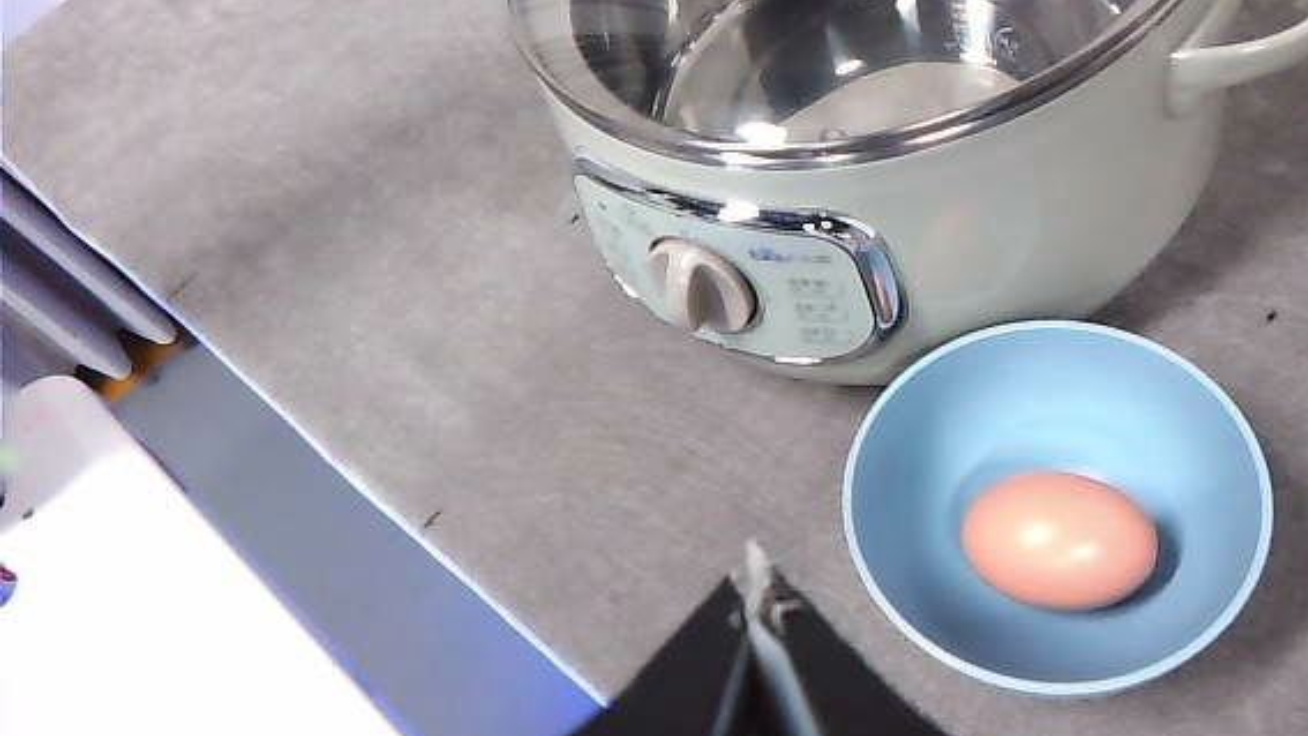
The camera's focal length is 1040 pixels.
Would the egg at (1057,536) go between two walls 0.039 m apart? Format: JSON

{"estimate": false}

